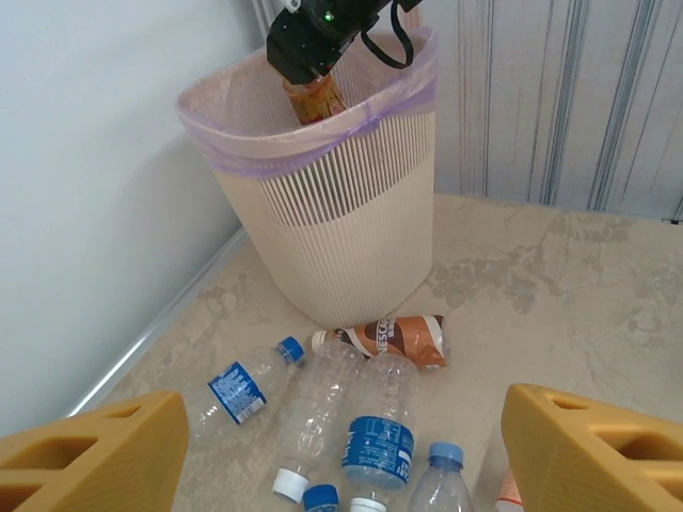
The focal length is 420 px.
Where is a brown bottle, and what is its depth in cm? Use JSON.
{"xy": [312, 101], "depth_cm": 45.0}
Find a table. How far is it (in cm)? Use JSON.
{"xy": [556, 298], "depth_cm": 52.5}
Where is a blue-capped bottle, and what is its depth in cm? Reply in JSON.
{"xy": [438, 474], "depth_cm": 37.5}
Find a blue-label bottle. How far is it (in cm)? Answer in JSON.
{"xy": [380, 431], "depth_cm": 38.5}
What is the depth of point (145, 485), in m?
0.076
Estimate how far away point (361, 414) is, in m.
0.419
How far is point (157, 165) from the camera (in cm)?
67.4
